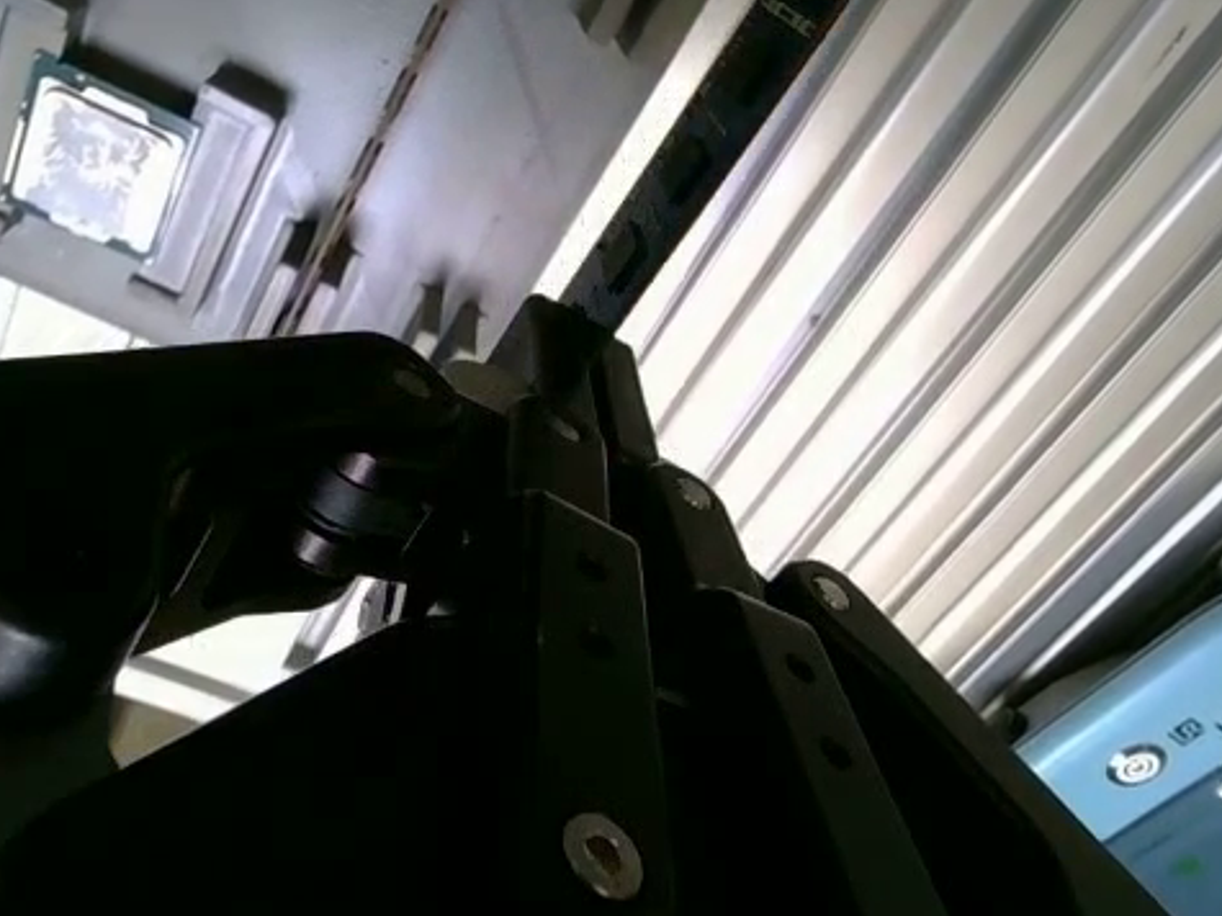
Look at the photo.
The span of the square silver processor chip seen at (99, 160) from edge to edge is four centimetres.
